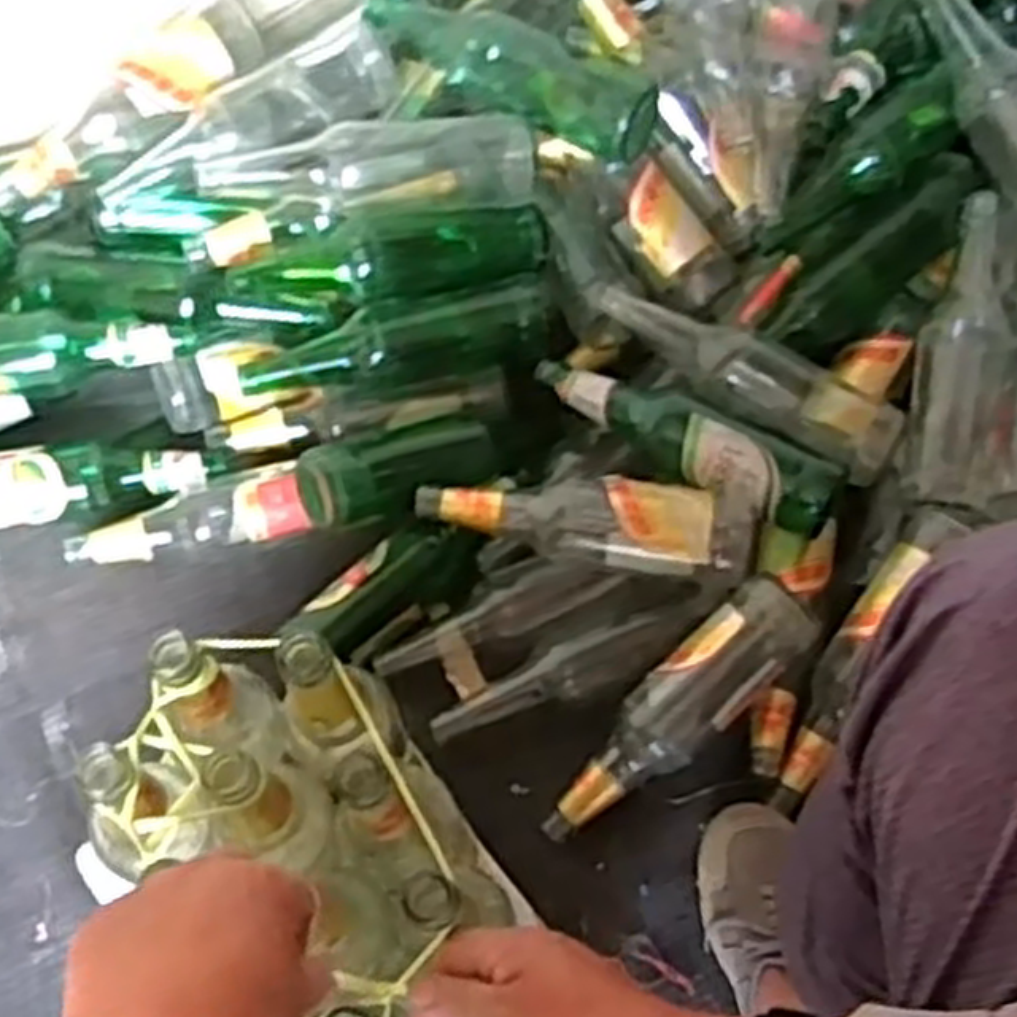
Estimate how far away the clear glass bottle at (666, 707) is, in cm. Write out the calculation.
Endpoints: (553, 835), (797, 600)
Actual size ~ 26.9 cm
Size in pixels = sqrt((797 - 553)**2 + (835 - 600)**2) = 339 px
Focal length ~ 1210 px
Depth = focal length * actual size / size in pixels = 1210 * 26.9 / 339 = 96.0 cm
